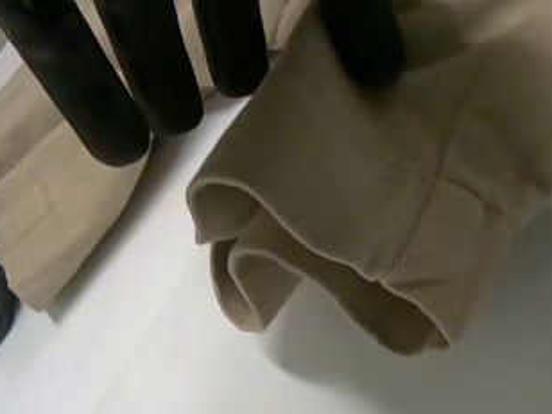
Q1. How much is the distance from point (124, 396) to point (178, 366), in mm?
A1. Approximately 26 mm.

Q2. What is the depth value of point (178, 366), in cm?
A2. The depth is 24.2 cm.

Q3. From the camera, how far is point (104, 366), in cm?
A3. 26.8 cm or so.

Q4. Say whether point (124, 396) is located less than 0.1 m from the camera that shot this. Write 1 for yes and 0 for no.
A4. 0

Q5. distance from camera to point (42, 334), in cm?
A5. Close to 31.1 cm.

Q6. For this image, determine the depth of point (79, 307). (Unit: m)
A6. Estimated at 0.303 m.

